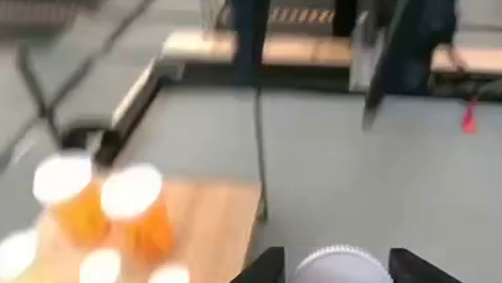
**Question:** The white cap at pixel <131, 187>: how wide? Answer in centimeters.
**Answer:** 4.8 centimeters

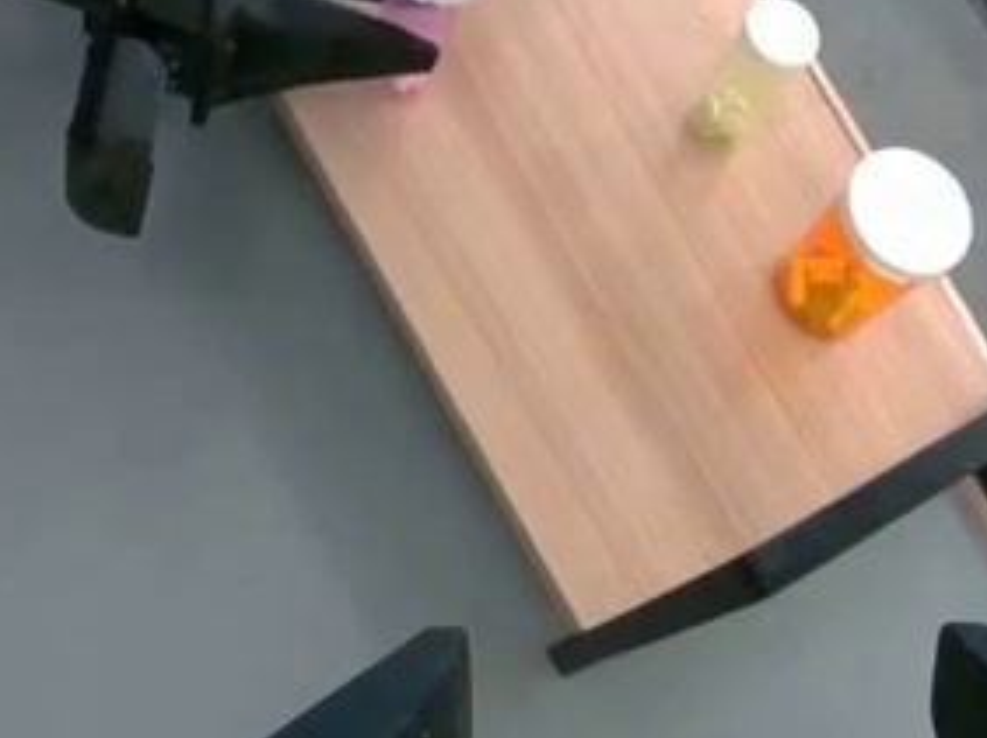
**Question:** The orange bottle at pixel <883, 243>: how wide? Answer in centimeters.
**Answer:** 4.0 centimeters

